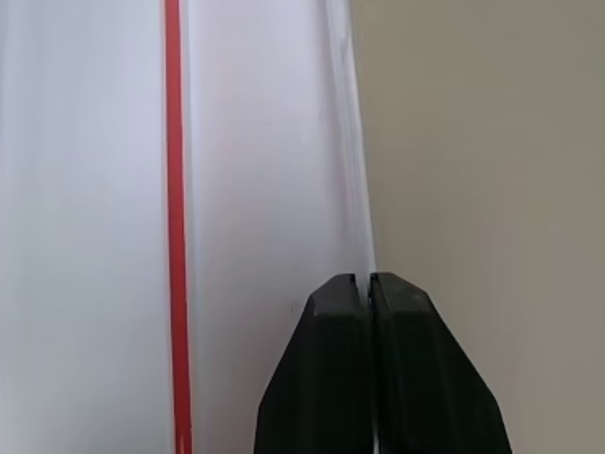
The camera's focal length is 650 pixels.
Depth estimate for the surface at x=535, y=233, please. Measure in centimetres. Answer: It's about 13.6 centimetres away.
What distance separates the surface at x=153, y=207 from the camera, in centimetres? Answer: Around 13.6 centimetres.
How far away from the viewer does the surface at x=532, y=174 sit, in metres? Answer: Its depth is about 0.140 metres.
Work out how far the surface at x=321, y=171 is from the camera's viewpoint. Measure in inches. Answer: Somewhere near 5.4 inches.
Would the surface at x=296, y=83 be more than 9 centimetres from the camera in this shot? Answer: Yes
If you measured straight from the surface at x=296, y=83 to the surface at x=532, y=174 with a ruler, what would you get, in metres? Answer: The distance is about 0.056 metres.
